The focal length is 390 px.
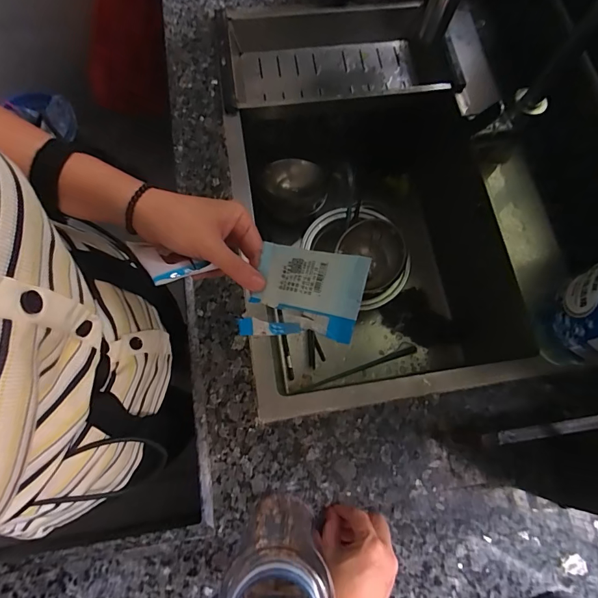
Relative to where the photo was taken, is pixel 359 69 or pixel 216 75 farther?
pixel 359 69

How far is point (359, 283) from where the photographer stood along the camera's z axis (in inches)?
11.67

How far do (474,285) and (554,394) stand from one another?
23.7 cm

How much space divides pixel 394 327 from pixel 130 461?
1.586ft

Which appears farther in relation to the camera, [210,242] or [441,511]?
[441,511]

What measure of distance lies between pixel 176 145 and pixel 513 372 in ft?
1.863

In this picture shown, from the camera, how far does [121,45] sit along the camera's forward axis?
110.3 centimetres

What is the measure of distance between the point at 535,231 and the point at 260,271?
0.448 meters

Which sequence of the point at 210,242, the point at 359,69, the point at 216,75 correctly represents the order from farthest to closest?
the point at 359,69 > the point at 216,75 > the point at 210,242

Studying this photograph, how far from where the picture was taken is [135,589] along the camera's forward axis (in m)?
0.419

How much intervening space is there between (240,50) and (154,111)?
721 millimetres

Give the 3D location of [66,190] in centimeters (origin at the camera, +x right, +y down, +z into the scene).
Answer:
(-18.5, -8.6, 30.8)

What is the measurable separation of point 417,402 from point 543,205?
0.340 meters

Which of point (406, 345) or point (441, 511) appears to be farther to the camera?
point (406, 345)

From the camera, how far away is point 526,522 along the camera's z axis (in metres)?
0.445

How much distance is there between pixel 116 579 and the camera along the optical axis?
0.421 meters

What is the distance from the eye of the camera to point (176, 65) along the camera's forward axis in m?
0.617

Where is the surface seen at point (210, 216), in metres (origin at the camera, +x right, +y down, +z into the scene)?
(-0.074, -0.069, 0.324)

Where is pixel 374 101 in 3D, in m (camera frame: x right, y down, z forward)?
(0.121, -0.318, 0.626)

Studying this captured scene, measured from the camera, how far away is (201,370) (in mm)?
484

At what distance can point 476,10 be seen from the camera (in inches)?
27.02

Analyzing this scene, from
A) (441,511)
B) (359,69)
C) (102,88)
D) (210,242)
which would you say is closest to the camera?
(210,242)

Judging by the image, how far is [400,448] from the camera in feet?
1.534
